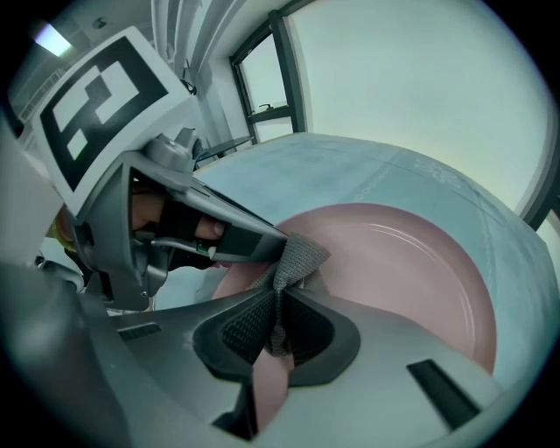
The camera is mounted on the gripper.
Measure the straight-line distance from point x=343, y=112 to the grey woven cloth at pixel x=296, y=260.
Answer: 102.3 centimetres
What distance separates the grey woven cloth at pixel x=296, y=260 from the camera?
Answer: 10.7 centimetres
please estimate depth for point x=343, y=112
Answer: 66.6 centimetres
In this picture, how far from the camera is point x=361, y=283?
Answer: 11.1 centimetres
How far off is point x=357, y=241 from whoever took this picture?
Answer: 13.5 centimetres
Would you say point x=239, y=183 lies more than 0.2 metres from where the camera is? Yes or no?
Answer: Yes
